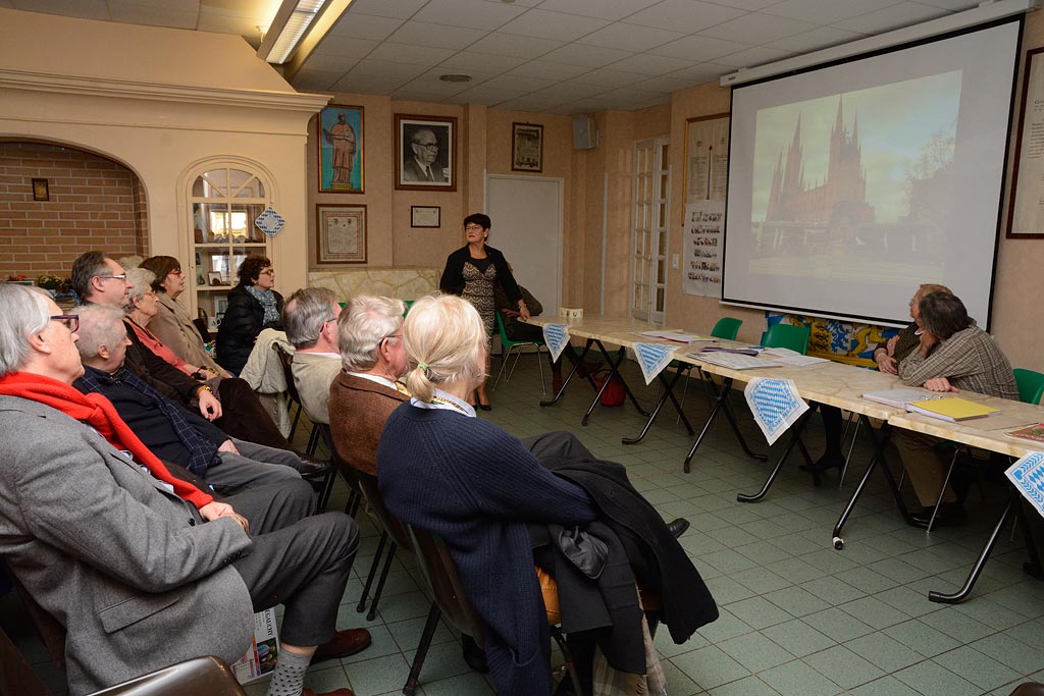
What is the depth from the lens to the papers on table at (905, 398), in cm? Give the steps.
Edge pixels: (862, 397), (940, 397)
Physical span across the view ≈ 36.6 cm
Apparent span = 940 - 862 = 78 px
Focal length ≈ 730 px
Depth = focal length * physical span / apparent span = 730 * 36.6 / 78 = 342.5 cm
